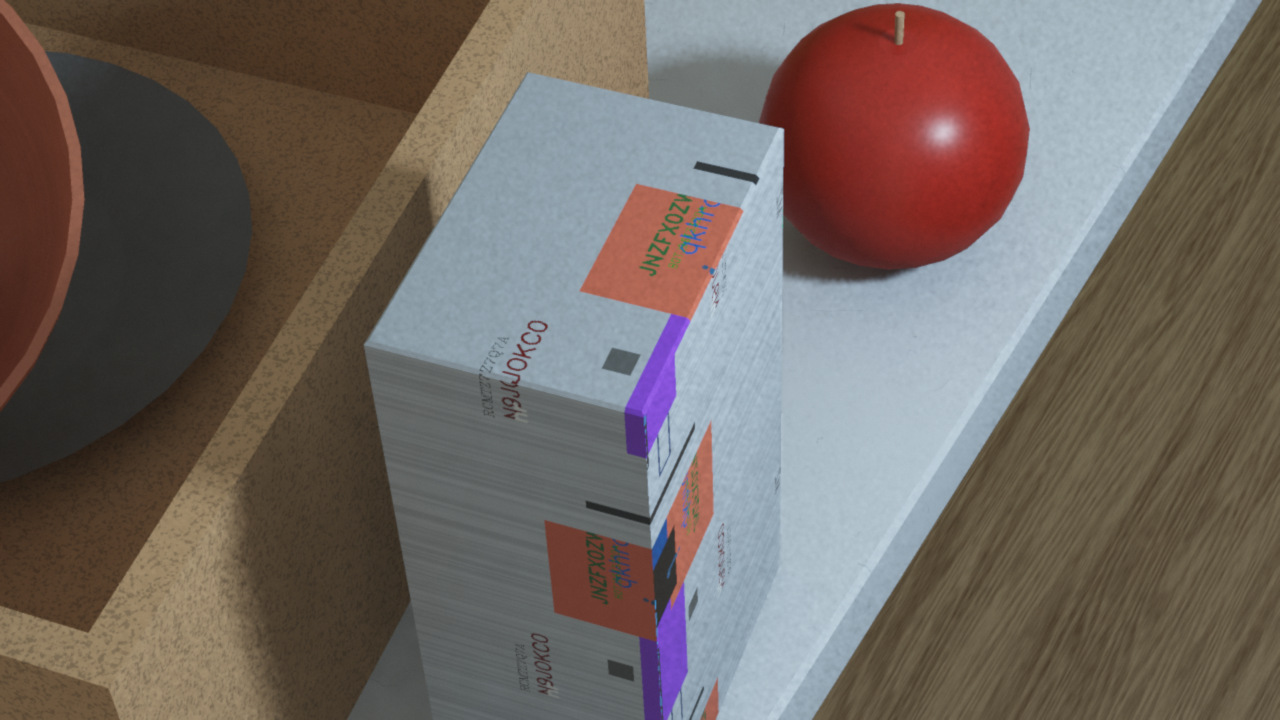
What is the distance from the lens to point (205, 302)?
69.3 centimetres

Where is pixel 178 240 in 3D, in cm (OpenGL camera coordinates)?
(-13.8, 3.6, -71.6)

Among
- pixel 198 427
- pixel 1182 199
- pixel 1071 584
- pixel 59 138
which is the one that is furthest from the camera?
pixel 1182 199

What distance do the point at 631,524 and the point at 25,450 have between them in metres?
0.230

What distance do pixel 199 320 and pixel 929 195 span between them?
0.210 metres

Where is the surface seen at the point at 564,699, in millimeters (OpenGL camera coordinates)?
(-18, -79, -561)

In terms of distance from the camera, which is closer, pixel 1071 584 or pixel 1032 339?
pixel 1032 339

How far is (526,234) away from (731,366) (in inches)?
2.32

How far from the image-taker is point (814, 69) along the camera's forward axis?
0.678 m

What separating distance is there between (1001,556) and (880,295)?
1135 millimetres

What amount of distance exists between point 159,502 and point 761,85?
0.241 meters

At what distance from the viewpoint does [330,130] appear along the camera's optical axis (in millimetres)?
763

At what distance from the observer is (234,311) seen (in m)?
0.711

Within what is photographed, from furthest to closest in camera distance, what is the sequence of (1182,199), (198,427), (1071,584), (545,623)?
(1182,199), (1071,584), (198,427), (545,623)

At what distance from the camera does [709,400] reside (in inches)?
20.54

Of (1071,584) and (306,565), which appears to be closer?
(306,565)

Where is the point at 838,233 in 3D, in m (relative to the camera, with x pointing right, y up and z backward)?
(0.056, 0.036, -0.683)

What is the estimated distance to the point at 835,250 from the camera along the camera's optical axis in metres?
0.693

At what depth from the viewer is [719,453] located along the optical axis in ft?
1.783

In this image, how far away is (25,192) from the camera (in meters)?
0.640

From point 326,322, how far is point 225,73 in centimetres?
25.9

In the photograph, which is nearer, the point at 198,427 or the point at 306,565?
the point at 306,565

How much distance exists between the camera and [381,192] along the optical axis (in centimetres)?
57.4
